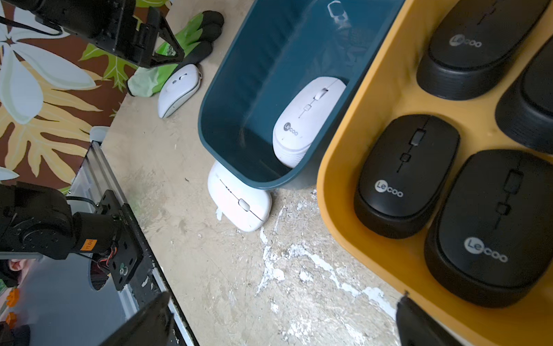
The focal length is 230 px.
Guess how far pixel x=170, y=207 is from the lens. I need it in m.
It's about 0.372m away.
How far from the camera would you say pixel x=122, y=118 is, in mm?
It's about 551mm away.
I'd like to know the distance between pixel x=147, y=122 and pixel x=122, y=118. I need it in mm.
I'd say 120mm.
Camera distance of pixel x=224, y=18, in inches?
Pixel x=224, y=18 sits about 16.4in away.
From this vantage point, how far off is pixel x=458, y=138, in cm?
17.2cm or so.
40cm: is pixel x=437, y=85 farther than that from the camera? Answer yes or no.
No
